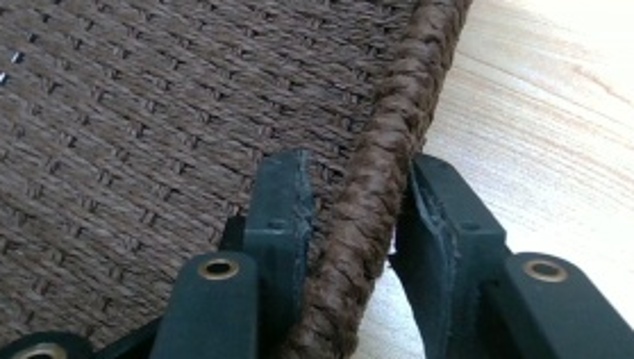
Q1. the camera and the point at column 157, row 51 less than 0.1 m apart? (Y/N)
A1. N

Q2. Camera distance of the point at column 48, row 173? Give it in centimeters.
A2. about 20.1 cm

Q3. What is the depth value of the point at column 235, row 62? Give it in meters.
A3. about 0.213 m

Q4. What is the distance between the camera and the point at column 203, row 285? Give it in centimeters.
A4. about 7.3 cm

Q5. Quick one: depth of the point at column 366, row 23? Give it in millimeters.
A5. about 212 mm

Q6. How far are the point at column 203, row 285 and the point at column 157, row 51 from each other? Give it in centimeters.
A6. about 17.1 cm

